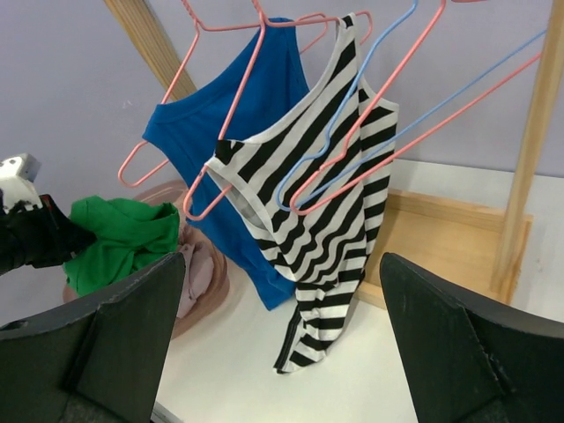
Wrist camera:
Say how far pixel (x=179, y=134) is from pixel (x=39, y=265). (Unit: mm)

249

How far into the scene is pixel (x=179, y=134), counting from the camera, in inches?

17.7

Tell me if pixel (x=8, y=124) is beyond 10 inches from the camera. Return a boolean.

True

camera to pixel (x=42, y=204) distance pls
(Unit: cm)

44.1

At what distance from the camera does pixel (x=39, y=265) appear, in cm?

44.3

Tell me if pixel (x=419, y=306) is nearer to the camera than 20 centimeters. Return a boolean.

True

